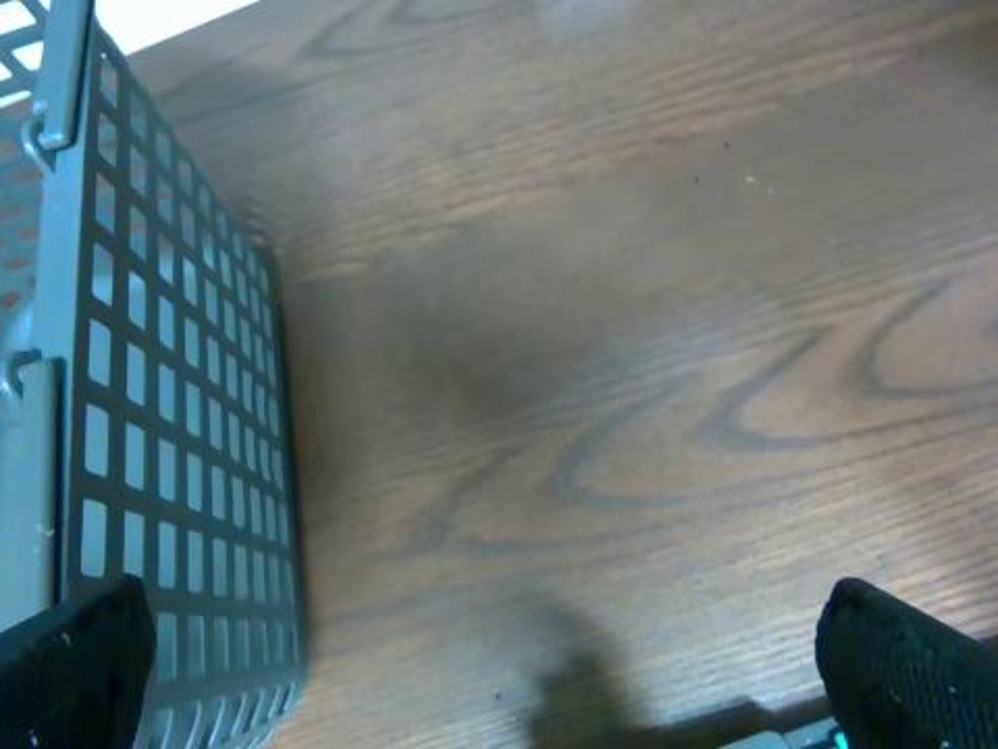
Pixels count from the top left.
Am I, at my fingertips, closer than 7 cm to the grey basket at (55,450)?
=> No
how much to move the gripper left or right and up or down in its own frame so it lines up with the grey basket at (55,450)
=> Left 12.7 cm / down 3.5 cm
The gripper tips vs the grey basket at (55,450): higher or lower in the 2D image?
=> Lower
